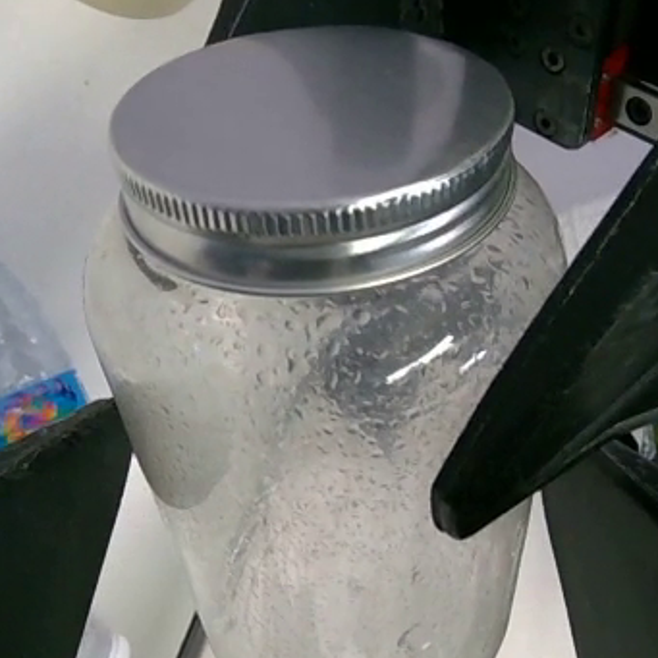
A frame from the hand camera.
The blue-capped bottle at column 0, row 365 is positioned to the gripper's left.
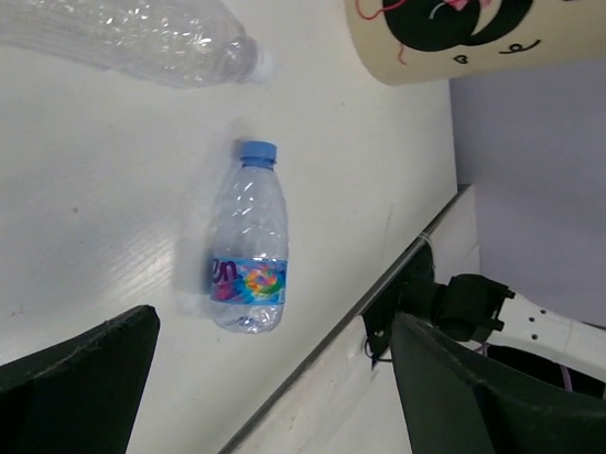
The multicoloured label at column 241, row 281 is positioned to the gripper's left.
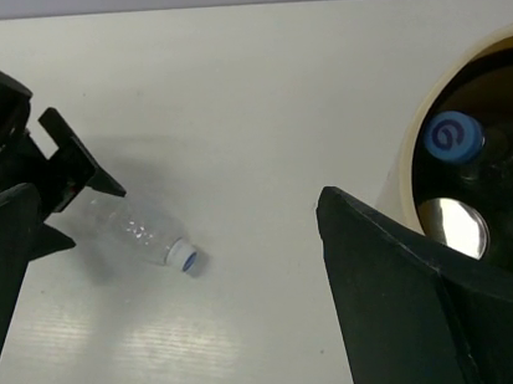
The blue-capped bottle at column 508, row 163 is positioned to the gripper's right.
